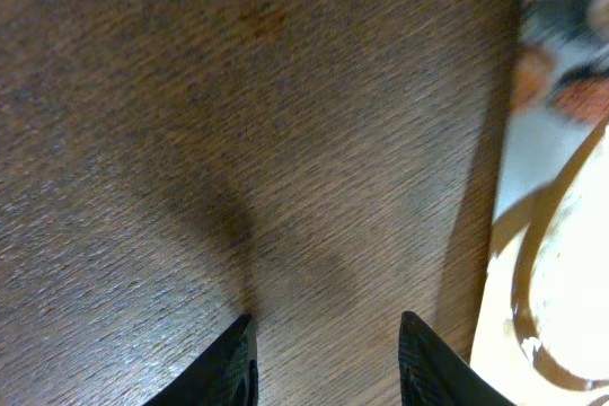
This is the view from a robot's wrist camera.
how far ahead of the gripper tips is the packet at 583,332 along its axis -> 0.027 metres
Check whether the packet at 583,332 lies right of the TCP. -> yes
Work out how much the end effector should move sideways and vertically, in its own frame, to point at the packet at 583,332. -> right: 0.093 metres / down: 0.028 metres
